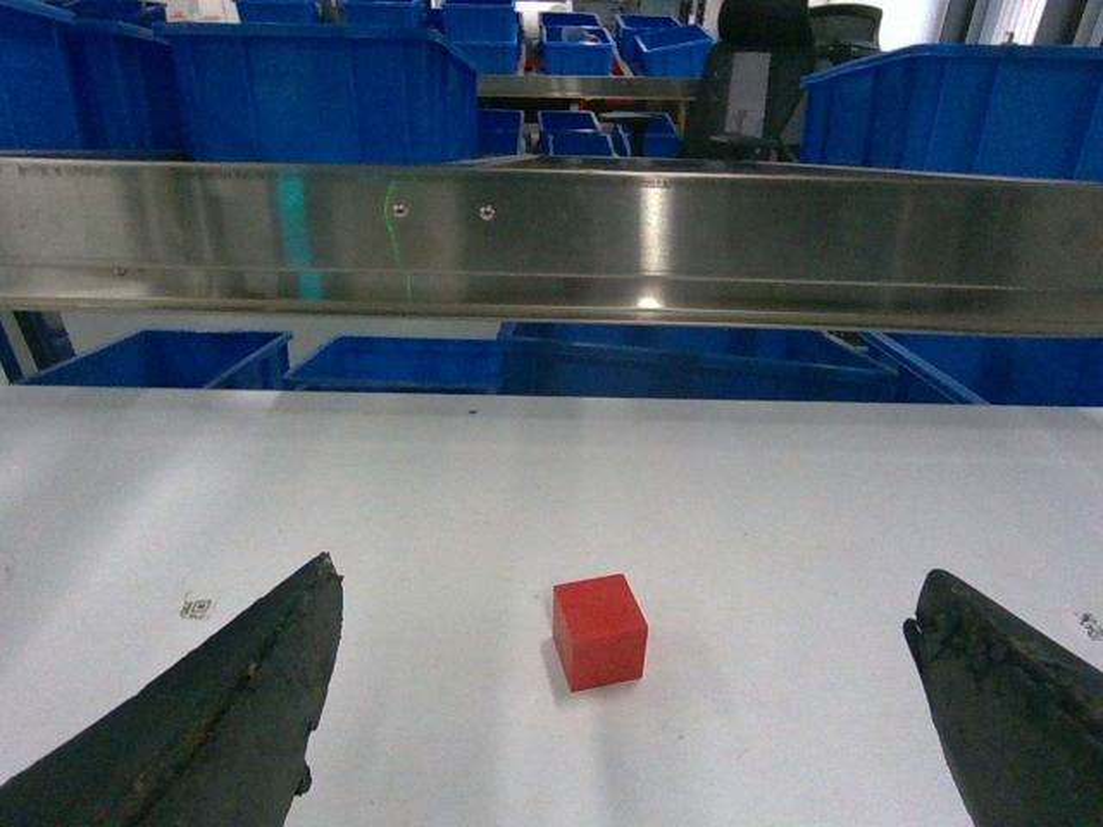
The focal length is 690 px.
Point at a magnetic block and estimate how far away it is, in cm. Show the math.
Position in the image: (602, 633)
Endpoints: (590, 580), (611, 684)
Span in pixels = √((611 − 590)² + (684 − 580)²) = 106 px
Actual span ≈ 4.7 cm
Depth = focal length × actual span / span in pixels = 690 × 4.7 / 106 = 30.6 cm
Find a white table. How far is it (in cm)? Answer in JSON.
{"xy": [828, 500], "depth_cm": 44.5}
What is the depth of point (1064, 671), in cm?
8.0
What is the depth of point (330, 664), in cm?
9.5
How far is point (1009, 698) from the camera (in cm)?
7.9
